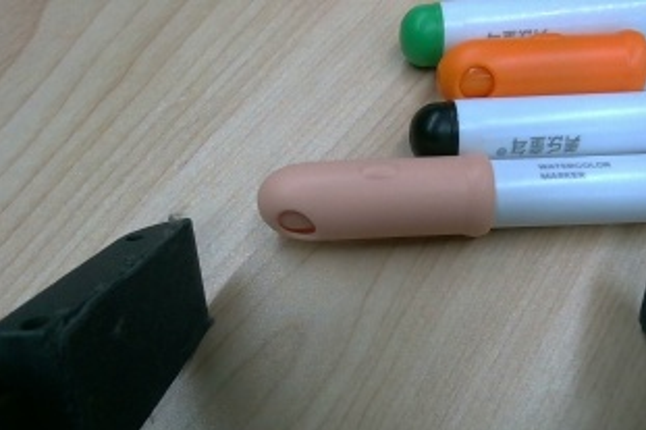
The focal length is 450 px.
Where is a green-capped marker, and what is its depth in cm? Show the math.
Location: (422, 32)
Endpoints: (399, 35), (443, 35)
Span in the image = 443 - 399 = 44 px
Real span ≈ 1.1 cm
Depth = focal length * real span / span in the image = 450 * 1.1 / 44 = 11.3 cm
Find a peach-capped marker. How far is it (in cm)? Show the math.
Location: (455, 194)
Endpoints: (543, 158), (545, 224)
Span in the image = sqrt((545 - 543)^2 + (224 - 158)^2) = 66 px
Real span ≈ 1.4 cm
Depth = focal length * real span / span in the image = 450 * 1.4 / 66 = 9.5 cm
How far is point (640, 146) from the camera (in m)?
0.098
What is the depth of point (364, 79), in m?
0.118
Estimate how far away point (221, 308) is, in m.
0.095
